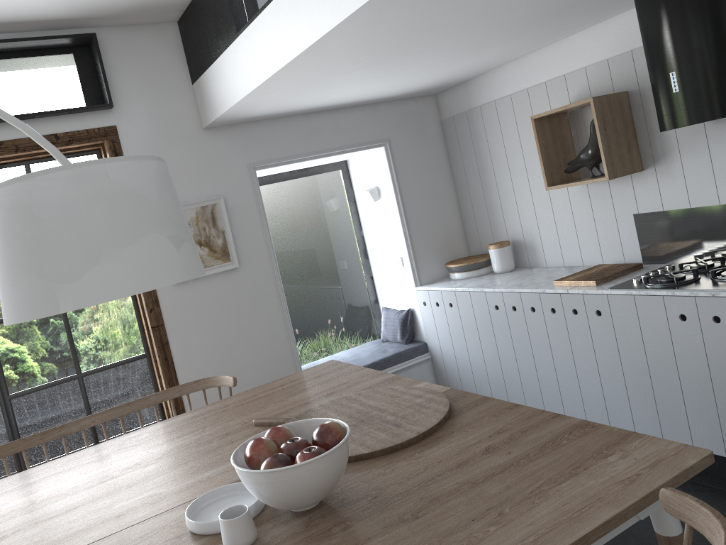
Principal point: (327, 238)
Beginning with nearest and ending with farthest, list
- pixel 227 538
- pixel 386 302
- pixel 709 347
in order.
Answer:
pixel 227 538
pixel 709 347
pixel 386 302

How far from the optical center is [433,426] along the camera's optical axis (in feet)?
6.20

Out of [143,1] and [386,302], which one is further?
[386,302]

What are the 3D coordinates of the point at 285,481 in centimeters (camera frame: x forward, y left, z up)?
(148, 10, -57)

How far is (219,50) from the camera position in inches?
137

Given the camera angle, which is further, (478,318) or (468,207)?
(468,207)

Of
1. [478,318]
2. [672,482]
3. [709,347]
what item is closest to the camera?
[672,482]

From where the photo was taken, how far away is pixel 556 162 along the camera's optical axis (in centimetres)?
378

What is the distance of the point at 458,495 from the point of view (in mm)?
1483

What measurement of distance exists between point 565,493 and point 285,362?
2.92 metres

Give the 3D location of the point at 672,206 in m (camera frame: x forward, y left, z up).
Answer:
(3.39, -1.87, 0.18)

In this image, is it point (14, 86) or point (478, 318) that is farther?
point (478, 318)

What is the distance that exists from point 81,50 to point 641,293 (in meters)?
3.43

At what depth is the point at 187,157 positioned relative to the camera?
13.0 ft

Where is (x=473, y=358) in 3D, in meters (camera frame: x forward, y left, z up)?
(4.27, -1.00, -0.81)

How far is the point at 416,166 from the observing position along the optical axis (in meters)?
4.76

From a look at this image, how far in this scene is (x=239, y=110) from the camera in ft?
12.0

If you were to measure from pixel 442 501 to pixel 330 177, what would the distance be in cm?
380

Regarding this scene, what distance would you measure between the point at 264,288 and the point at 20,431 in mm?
1642

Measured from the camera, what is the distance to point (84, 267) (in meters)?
1.24

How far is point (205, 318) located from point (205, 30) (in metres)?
1.74

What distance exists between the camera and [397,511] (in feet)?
4.84

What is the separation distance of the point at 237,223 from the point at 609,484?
303cm
